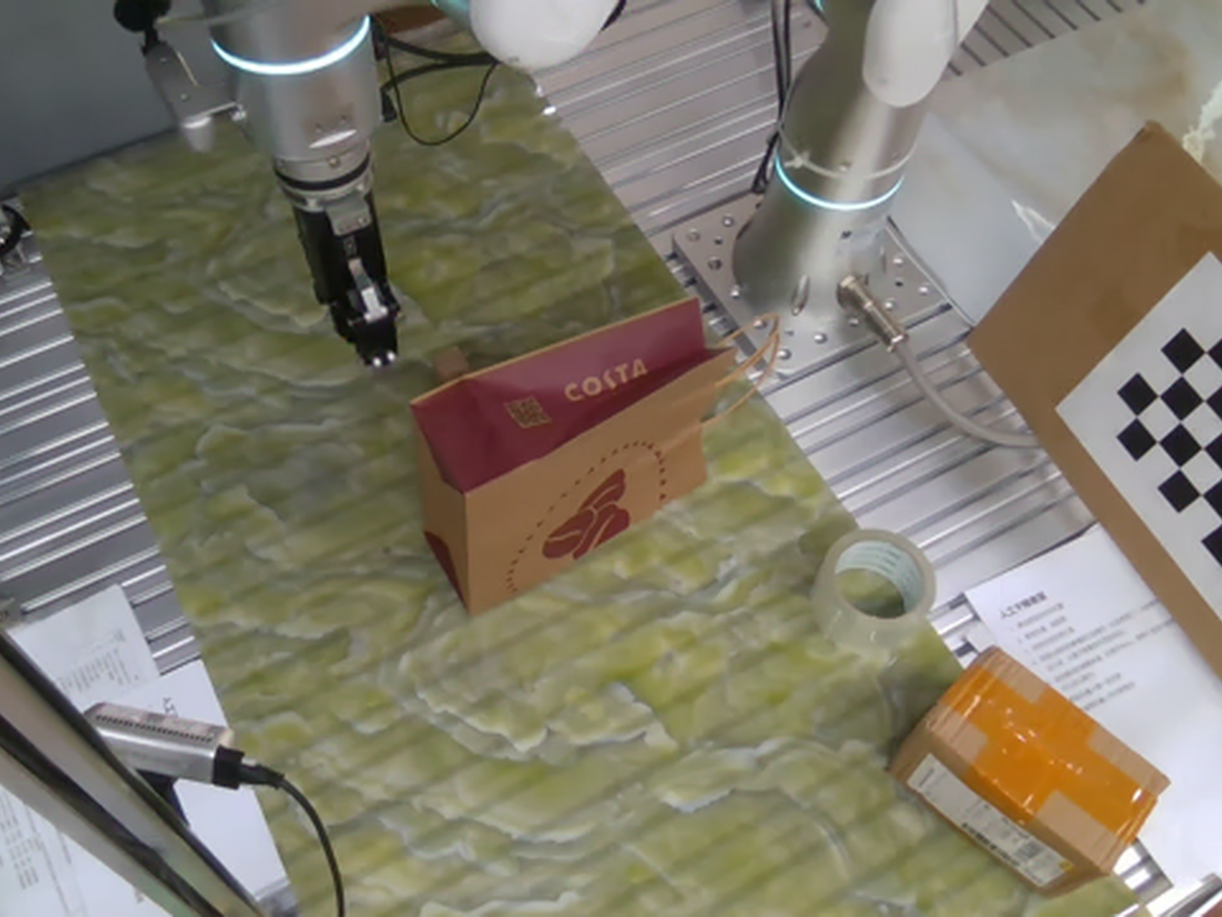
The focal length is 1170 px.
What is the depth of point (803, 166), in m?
1.099
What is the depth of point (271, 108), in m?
0.755
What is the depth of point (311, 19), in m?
0.707
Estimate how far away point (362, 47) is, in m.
0.768
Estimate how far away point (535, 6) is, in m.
0.659
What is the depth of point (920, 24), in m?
0.920
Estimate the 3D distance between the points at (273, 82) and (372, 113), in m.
0.073
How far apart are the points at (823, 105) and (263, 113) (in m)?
0.511
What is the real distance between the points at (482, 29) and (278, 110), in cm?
16.2
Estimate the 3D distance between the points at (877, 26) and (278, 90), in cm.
47.4
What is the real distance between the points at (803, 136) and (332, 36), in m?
0.506
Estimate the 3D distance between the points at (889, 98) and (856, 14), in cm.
9.1
